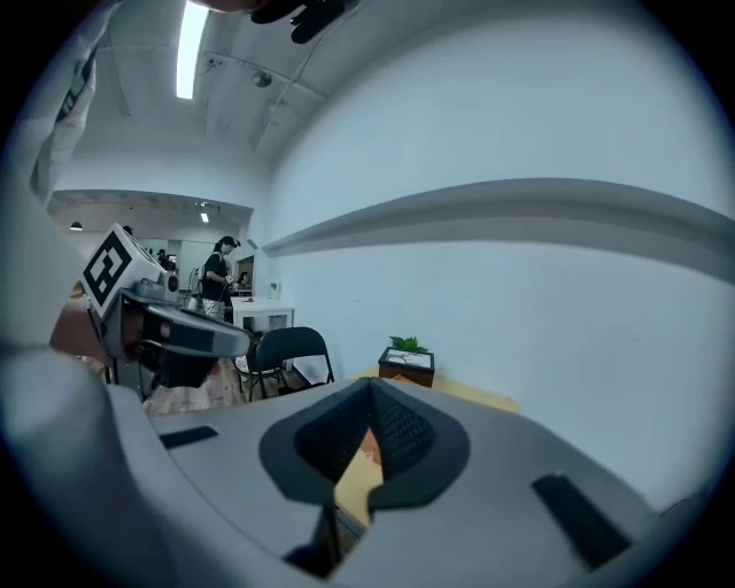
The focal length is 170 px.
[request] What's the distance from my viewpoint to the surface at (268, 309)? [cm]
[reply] 172.7 centimeters
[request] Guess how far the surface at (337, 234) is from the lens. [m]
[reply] 1.298 meters
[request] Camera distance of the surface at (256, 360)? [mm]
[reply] 851 millimeters
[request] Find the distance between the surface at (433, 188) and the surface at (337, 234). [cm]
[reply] 87.5 centimeters
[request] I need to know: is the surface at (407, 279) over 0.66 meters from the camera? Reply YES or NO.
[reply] YES
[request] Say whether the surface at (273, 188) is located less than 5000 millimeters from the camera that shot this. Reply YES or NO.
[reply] YES
